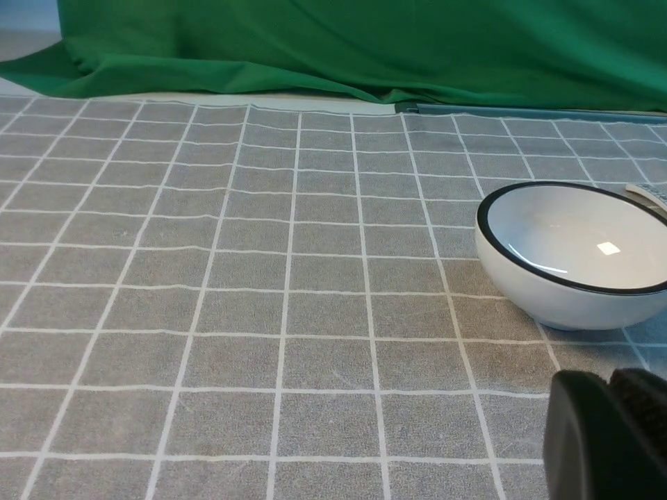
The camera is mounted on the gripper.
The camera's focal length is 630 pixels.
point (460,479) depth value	10 in.
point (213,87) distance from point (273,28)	3 in.
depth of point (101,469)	10 in.
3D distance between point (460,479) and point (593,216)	7 in.
